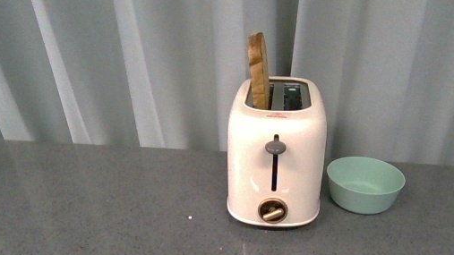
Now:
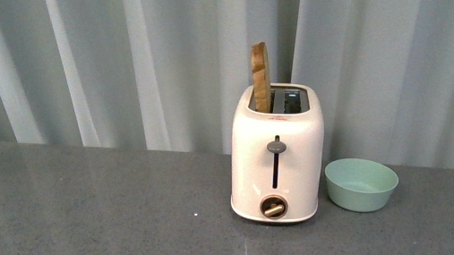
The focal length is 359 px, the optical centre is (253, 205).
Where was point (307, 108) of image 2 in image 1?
[308, 104]
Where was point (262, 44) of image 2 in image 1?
[260, 34]
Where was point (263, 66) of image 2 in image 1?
[261, 59]
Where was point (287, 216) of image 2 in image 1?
[287, 220]
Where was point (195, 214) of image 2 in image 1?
[189, 217]
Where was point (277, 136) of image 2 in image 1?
[276, 135]
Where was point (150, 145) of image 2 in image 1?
[143, 142]
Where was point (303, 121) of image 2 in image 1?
[303, 119]
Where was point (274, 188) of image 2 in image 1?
[273, 191]
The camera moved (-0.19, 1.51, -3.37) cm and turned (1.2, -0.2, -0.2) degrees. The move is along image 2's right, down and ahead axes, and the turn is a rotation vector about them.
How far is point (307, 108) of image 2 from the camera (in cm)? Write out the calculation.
Same point in image 1: (308, 104)
Lens distortion: small
Corrected for the turn = (308, 104) rotated by (-1.2, 0.2, 0.2) degrees = (309, 112)
Disparity in y = 112 - 108 = 4 px, too small to triangulate
Estimated depth ≈ 52.0 cm
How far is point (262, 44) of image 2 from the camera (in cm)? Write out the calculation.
Same point in image 1: (260, 34)
Lens distortion: small
Corrected for the turn = (260, 34) rotated by (-1.2, 0.2, 0.2) degrees = (262, 43)
Disparity in y = 43 - 44 = -1 px, too small to triangulate
Estimated depth ≈ 51.9 cm
